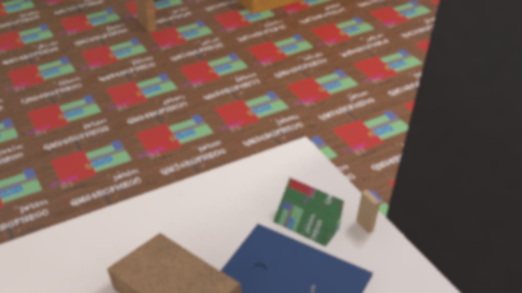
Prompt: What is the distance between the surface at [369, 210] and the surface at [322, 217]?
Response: 3.1 in

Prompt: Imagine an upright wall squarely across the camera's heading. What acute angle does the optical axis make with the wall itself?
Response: 51°

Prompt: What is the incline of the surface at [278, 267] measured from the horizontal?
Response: 0°

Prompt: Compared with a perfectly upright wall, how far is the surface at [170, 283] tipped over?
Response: 80°

